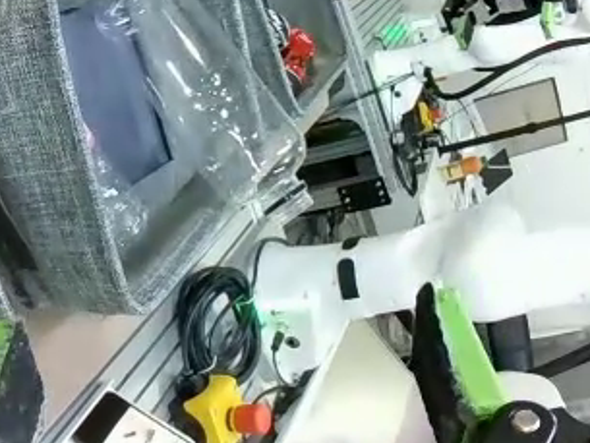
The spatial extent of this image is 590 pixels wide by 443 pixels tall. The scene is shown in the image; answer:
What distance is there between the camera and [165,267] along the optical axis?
1.535 feet

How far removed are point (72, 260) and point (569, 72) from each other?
121.04 inches

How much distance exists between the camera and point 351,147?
2364mm

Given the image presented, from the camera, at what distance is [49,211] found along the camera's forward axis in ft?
1.229

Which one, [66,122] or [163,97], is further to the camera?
[163,97]

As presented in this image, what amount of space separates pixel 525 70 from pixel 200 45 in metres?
2.560

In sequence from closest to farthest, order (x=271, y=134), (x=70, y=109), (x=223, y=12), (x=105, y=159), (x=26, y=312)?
(x=70, y=109), (x=26, y=312), (x=105, y=159), (x=223, y=12), (x=271, y=134)

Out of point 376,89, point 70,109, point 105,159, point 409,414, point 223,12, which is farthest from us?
point 376,89

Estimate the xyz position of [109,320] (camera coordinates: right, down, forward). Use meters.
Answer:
(-0.141, 0.078, 0.525)

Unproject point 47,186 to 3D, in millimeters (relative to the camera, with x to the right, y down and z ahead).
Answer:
(-135, -18, 368)

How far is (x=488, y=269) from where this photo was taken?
34.40 inches

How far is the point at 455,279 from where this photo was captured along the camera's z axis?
0.903 metres

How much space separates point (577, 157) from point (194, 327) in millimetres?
2888

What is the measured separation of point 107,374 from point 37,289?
323 mm

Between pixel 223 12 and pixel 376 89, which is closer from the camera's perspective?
pixel 223 12

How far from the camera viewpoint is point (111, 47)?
0.566m

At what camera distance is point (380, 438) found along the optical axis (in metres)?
1.160

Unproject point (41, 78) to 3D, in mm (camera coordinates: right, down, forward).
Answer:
(-131, -73, 341)

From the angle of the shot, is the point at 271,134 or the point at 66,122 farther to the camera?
the point at 271,134

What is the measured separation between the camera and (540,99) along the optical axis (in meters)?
2.694

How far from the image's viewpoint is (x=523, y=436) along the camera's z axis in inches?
3.86

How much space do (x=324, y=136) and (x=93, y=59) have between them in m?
1.873

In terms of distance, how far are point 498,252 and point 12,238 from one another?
64.6 cm
